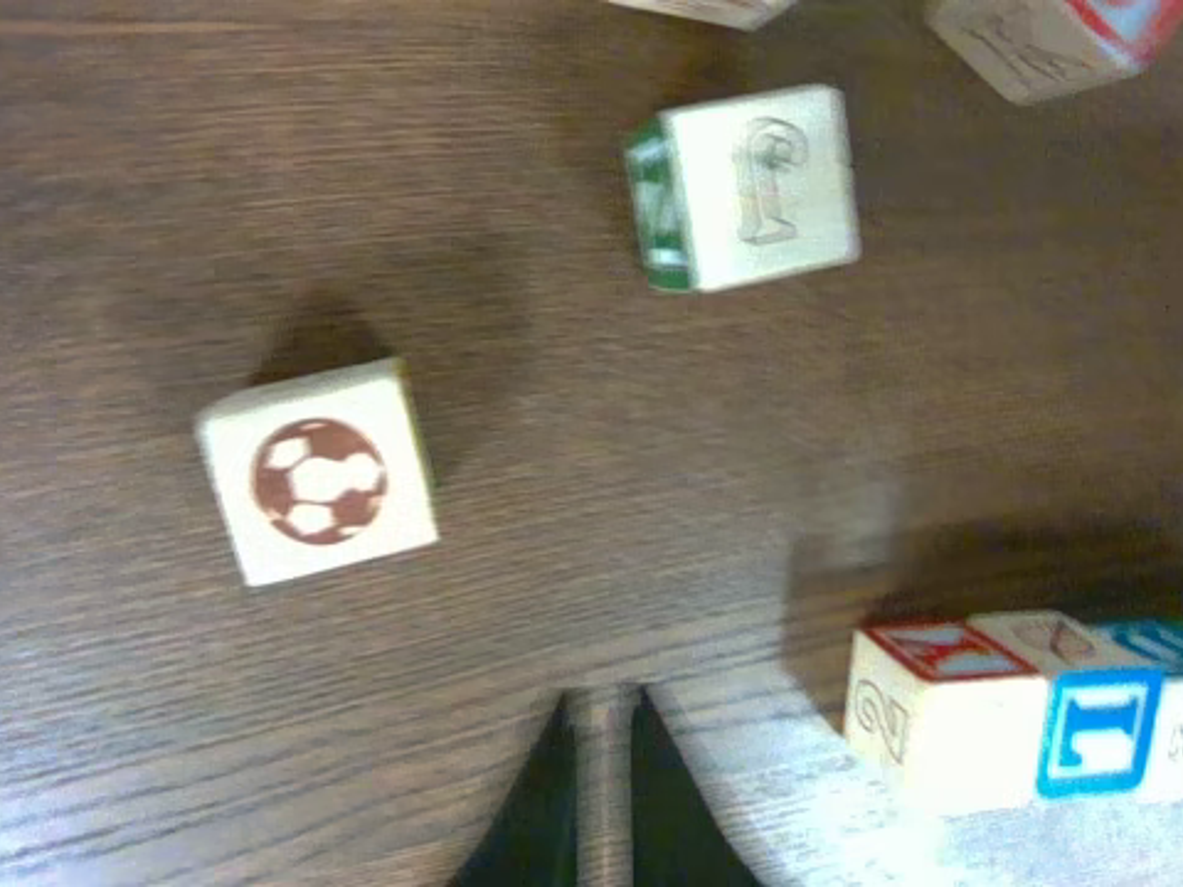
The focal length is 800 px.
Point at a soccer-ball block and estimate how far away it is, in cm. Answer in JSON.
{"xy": [309, 442], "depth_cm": 12.8}
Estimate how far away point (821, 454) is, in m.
0.182
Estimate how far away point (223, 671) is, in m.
0.162
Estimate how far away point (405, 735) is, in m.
0.173
